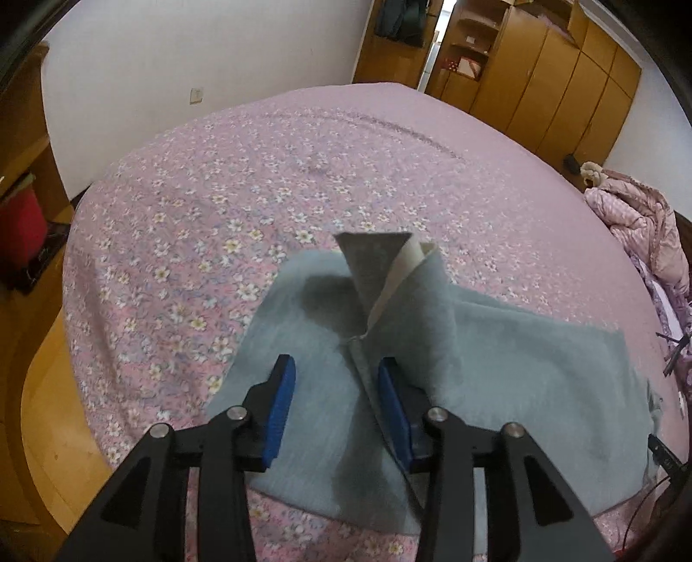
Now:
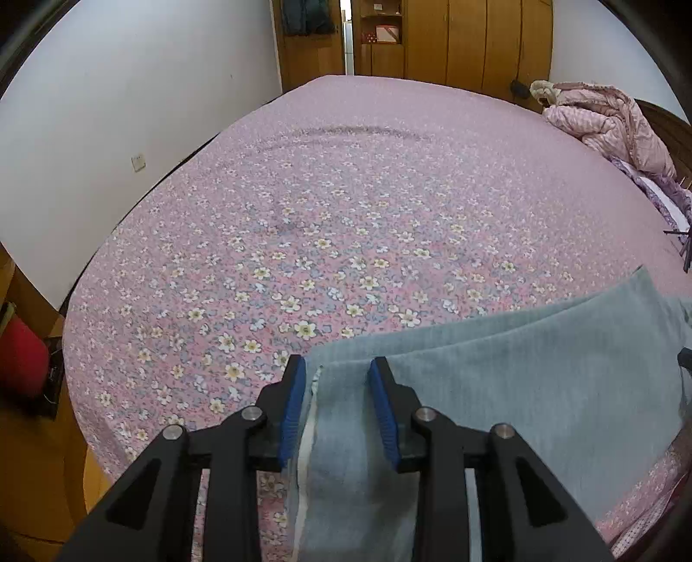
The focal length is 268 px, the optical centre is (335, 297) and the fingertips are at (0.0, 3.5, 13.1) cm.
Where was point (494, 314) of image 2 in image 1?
[466, 288]
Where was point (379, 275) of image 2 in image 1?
[378, 224]
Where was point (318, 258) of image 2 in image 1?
[334, 197]
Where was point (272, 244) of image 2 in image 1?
[301, 177]
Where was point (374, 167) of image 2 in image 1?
[406, 160]
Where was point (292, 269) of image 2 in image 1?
[310, 197]
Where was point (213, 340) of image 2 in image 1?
[225, 219]
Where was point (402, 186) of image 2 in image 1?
[423, 179]
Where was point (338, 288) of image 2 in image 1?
[342, 220]
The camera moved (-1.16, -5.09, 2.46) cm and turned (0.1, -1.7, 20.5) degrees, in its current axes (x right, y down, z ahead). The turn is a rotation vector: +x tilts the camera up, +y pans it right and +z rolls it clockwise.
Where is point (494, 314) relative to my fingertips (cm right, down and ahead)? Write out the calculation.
Same point in image 1: (466, 288)
Lens distortion: too large to triangulate
Estimated depth ≈ 14.8 cm
Right of the camera ≈ 10.1 cm
Down from the camera ≈ 1.1 cm
Offset = (right, down, depth) - fingertips = (10.1, 1.1, 14.8) - (0.0, 3.5, 13.1) = (10.1, -2.4, 1.7) cm
Would closing now pinch that exact spot? no
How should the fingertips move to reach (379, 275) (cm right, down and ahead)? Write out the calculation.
Same point in image 1: (378, 224)
Lens distortion: small
With the camera's turn undone = (378, 224) rotated by (-0.1, 1.7, -20.5) degrees = (358, 212)
Shift in y = 212 - 275 = -63 px
Pixels from centre = 212 - 297 = -85 px
Depth = (focal length · move down - pixels from centre · move ahead) / shift = (268 · (-5.09) - (-85) · 2.46) / (-63) = (-1364.12 - (-209.1)) / (-63) = -1155.02 / (-63) = 18.3 cm
Right of the camera = (x - centre x) · depth / focal length = (379 - 335) · 18.3 / 268 = 3.0 cm
Down from the camera = (y - centre y) · depth / focal length = (275 - 297) · 18.3 / 268 = -1.5 cm
Offset = (right, down, depth) - fingertips = (3.0, -1.5, 18.3) - (0.0, 3.5, 13.1) = (3.0, -5.0, 5.2) cm
Would closing now pinch that exact spot? no
